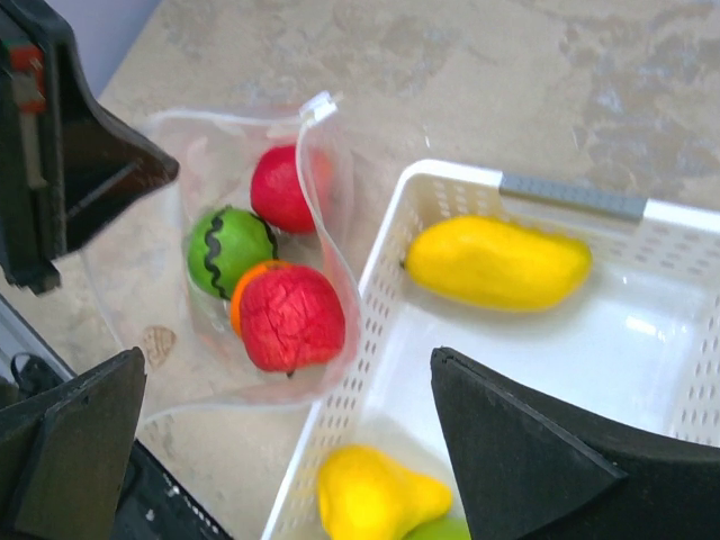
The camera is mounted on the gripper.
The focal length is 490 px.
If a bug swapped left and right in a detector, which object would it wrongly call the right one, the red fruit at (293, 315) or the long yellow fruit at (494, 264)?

The red fruit.

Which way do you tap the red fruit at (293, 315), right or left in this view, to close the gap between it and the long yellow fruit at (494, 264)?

Right.

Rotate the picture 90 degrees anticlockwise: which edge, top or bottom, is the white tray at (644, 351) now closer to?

Top.

